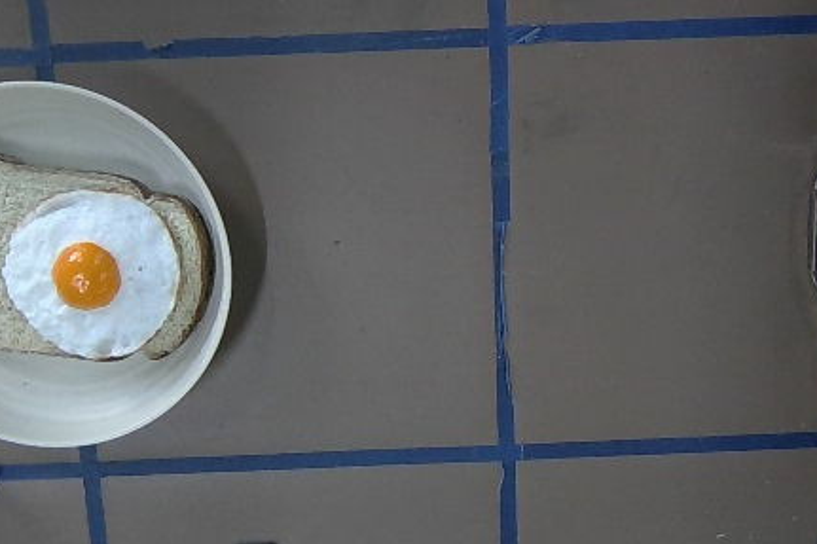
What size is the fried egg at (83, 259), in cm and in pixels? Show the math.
True size ≈ 8.9 cm
Opposite edges: (35, 211), (155, 330)
Size in pixels = √((155 - 35)² + (330 - 211)²) = 169 px
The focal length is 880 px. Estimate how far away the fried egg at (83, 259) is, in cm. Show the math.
Depth = focal length · true size / size in pixels = 880 · 8.9 / 169 = 46.3 cm
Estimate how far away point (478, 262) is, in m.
0.50
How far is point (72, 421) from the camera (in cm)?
49.4
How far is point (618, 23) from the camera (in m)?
0.47
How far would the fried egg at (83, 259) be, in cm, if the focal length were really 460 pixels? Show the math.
Depth = focal length · true size / size in pixels = 460 · 8.9 / 169 = 24.2 cm
